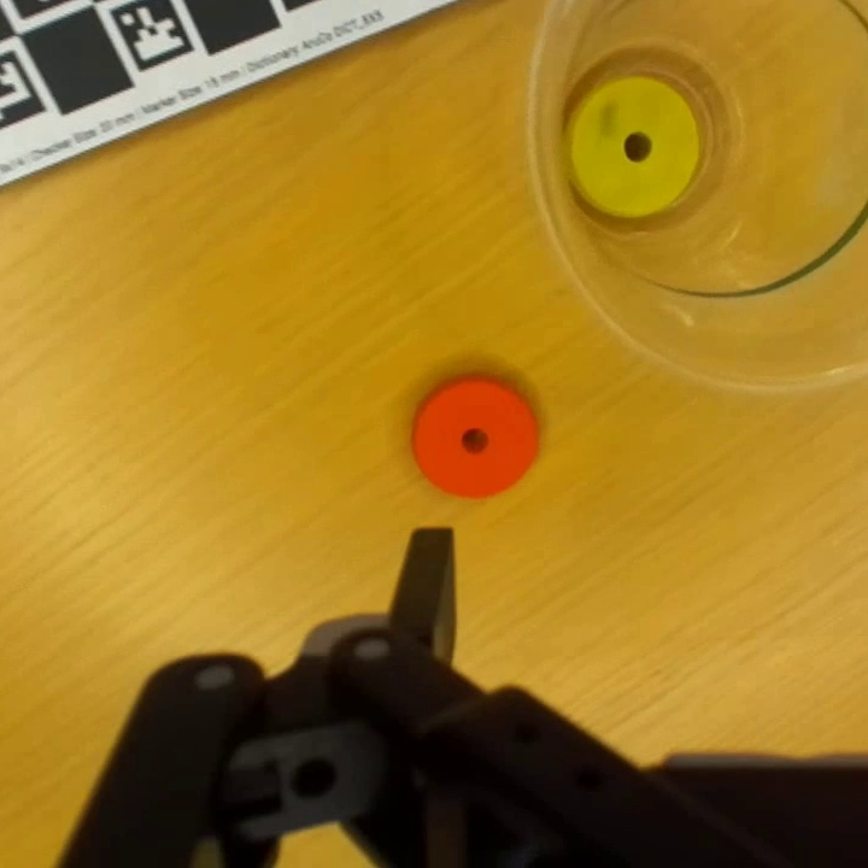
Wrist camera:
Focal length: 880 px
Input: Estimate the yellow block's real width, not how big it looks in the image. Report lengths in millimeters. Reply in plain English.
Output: Probably around 37 mm.
